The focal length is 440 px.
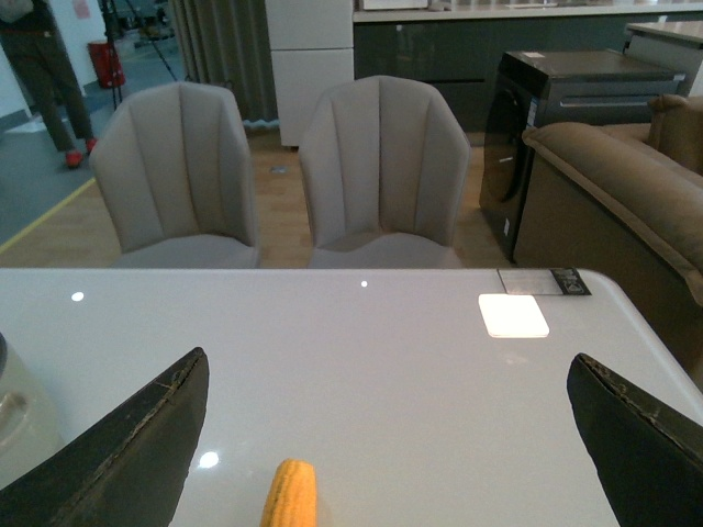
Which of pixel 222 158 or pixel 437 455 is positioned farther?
pixel 222 158

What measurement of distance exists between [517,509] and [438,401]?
0.145 meters

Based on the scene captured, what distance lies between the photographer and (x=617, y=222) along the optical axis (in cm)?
122.6

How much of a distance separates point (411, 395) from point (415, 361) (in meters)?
0.060

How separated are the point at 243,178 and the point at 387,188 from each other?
411 mm

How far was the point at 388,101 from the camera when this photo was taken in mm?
1154

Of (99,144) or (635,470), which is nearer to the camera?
(635,470)

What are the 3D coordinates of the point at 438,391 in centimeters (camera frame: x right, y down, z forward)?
(10.8, 15.3, 54.4)

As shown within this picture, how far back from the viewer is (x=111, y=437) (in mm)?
70

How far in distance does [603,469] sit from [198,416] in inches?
3.39

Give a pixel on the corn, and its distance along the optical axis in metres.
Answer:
(290, 494), 0.369 metres

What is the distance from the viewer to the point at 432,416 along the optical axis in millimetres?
512

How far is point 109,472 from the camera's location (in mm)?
65

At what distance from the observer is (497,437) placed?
1.595 feet

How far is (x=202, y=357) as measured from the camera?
0.098 meters

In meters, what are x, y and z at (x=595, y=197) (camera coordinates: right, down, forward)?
(0.717, -0.211, 1.277)

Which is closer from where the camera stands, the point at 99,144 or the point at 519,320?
the point at 519,320

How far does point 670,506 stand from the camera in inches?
2.86

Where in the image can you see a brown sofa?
(615, 186)
